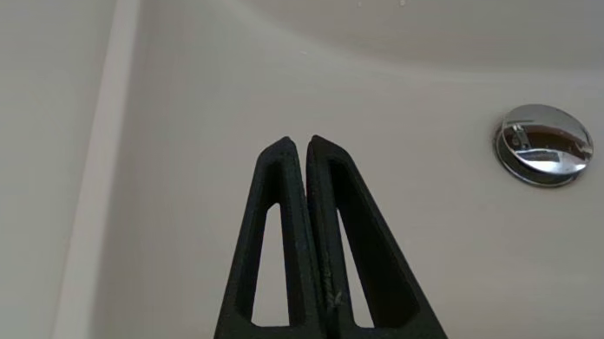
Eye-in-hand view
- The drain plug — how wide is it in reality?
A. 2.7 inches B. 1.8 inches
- A
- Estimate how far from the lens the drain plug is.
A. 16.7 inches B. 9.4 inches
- A
